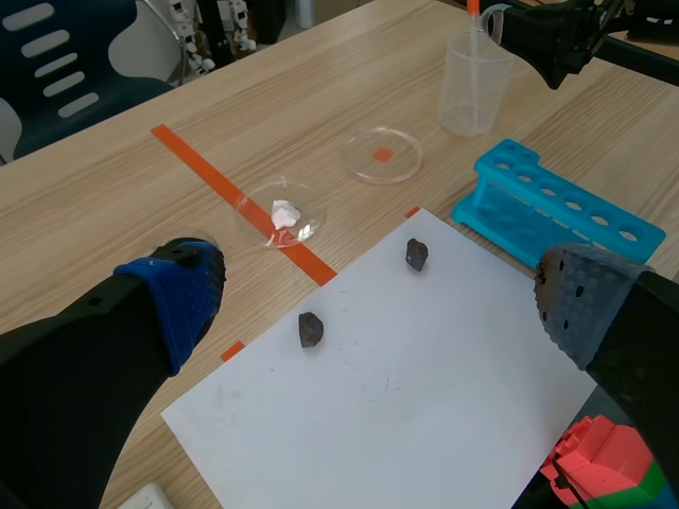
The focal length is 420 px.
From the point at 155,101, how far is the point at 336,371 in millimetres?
454

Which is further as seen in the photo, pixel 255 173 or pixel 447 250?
pixel 255 173

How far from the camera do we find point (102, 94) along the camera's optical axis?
108.7 cm

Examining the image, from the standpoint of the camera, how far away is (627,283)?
0.081 meters

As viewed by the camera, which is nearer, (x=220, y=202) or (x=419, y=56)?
(x=220, y=202)

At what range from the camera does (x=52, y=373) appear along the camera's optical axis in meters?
0.065

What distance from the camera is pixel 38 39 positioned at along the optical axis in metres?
0.908

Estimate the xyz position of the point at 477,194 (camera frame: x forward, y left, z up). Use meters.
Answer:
(0.384, -0.124, 0.062)

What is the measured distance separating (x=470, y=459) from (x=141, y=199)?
0.396m

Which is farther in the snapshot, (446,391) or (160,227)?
(160,227)

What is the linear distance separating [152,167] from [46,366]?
18.18 inches

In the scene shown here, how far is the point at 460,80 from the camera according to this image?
442mm

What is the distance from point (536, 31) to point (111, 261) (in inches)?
16.15

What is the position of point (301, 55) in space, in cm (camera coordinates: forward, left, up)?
(62.2, 6.2, 31.0)

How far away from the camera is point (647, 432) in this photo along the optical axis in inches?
3.21

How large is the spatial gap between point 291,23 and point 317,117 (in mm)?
2198

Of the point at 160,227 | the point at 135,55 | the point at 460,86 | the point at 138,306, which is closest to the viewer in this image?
the point at 138,306

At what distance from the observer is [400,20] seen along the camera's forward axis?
2.257ft

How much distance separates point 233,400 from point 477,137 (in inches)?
15.56

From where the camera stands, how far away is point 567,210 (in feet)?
1.037

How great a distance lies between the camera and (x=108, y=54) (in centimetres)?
105.7

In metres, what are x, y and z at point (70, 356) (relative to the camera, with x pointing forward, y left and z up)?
(0.069, 0.045, -0.016)

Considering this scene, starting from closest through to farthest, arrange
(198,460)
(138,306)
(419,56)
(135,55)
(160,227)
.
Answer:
(138,306), (198,460), (160,227), (419,56), (135,55)
